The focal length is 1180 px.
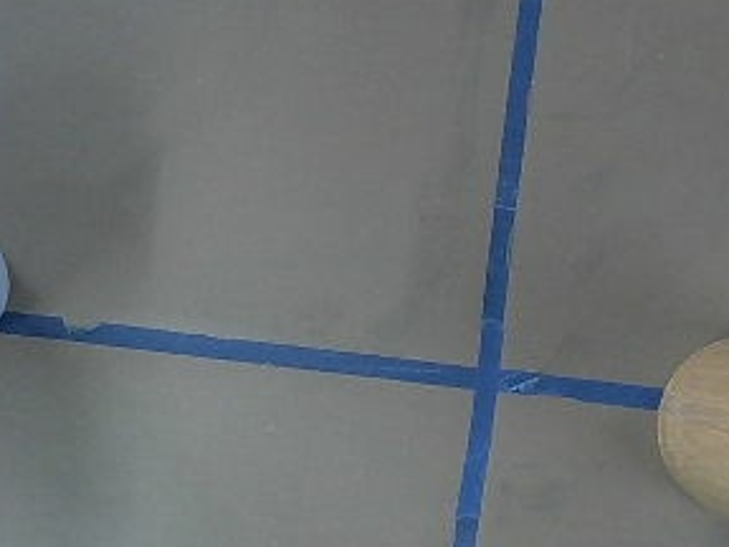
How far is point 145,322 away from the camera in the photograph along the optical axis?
1.731 ft

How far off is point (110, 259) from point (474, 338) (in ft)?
0.546

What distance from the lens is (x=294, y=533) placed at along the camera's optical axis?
521mm

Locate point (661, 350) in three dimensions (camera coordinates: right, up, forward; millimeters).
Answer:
(132, -34, 520)

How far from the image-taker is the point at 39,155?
53.2 centimetres

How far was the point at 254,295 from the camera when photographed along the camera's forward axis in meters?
0.527

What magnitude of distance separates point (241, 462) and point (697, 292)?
21.6cm

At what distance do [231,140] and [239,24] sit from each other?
2.03 inches

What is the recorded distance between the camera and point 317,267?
1.727ft

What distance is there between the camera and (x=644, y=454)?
51.8 cm

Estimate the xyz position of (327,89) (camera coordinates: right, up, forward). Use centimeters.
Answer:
(-1.6, 8.1, 53.0)

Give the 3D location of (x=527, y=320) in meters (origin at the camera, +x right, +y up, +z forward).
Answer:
(0.073, -0.021, 0.523)

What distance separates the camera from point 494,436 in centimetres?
52.0

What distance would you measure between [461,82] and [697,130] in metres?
0.106

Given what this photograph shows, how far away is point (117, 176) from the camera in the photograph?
531 millimetres

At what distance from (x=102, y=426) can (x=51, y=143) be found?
0.128 meters

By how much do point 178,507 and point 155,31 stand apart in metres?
0.212

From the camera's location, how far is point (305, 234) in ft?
1.730
